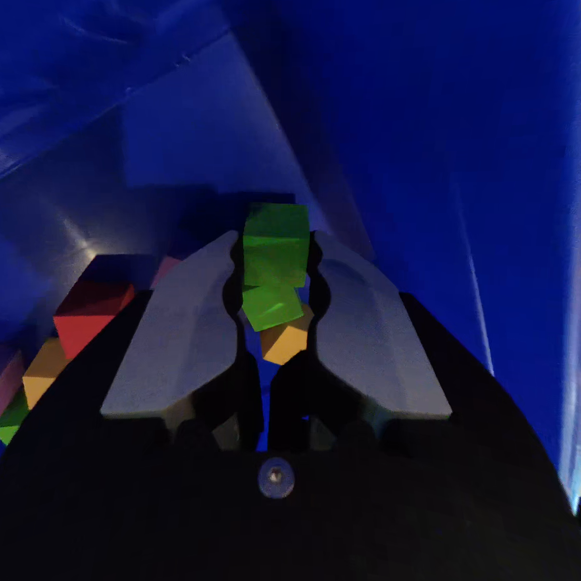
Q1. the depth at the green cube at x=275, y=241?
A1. 117mm.

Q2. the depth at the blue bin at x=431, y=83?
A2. 55mm.

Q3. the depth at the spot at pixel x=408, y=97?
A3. 64mm.

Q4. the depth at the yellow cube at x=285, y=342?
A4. 160mm.

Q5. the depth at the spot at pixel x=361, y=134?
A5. 97mm.

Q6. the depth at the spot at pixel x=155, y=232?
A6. 141mm.

